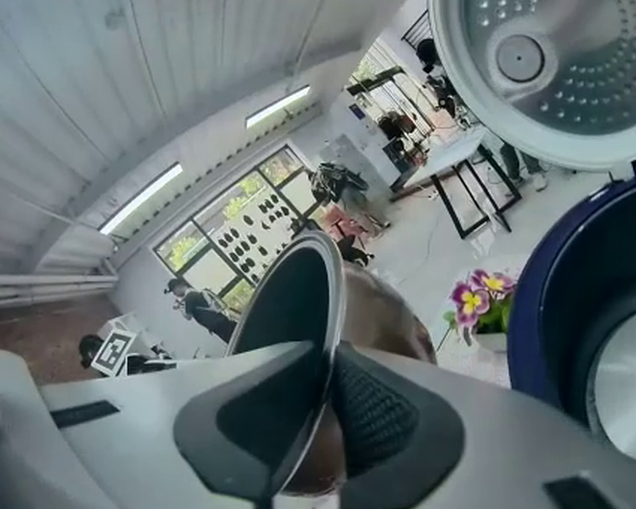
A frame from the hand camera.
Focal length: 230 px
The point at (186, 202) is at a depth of 3.79 metres.
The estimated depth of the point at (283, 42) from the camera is 2.02 metres.
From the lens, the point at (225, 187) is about 4.14 metres away.
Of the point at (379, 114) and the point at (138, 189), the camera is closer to the point at (138, 189).
